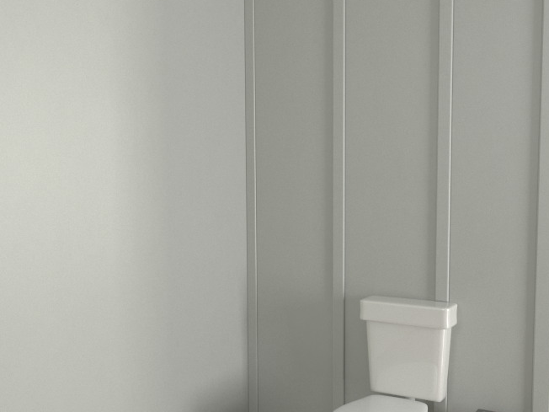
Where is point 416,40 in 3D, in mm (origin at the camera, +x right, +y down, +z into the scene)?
(503, -589, 2707)

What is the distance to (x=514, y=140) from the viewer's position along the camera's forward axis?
257cm

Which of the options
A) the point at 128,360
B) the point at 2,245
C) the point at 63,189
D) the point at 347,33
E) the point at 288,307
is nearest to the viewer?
the point at 2,245

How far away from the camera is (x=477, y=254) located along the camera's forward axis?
2652 millimetres

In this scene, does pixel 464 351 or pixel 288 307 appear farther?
pixel 288 307

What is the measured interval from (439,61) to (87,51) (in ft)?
4.01

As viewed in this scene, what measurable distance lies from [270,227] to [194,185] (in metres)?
0.43

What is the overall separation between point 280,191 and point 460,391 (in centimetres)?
101

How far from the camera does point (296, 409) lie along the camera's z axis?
9.95 ft

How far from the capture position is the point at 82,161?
2219mm

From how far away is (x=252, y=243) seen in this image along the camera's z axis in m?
3.08

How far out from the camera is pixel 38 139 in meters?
2.06

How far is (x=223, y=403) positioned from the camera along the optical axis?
2960 mm

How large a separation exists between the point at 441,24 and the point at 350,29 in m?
0.34

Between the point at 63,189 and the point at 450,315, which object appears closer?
the point at 63,189

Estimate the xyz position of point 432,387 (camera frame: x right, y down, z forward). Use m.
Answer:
(0.55, 0.64, 2.64)

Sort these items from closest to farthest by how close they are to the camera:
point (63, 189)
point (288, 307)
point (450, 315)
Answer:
point (63, 189)
point (450, 315)
point (288, 307)

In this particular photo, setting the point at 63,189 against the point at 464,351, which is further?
the point at 464,351

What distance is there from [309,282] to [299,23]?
3.33 ft

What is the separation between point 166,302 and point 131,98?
72 cm

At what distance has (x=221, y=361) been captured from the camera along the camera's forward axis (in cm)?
294

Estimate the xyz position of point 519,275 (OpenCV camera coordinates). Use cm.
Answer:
(83, 24, 259)

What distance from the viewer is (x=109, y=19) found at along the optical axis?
2.31 metres
